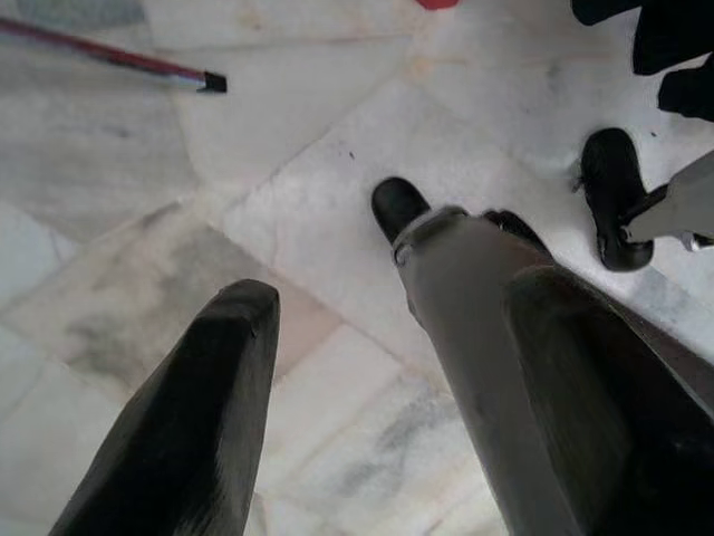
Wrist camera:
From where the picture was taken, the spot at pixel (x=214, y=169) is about 608 millimeters away.
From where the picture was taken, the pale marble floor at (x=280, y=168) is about 608 millimeters away.
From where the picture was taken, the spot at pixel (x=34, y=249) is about 631 millimeters away.
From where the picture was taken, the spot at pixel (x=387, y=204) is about 592 millimeters away.
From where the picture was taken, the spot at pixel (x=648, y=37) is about 450 millimeters away.
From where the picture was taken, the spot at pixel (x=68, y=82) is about 593 millimeters away.
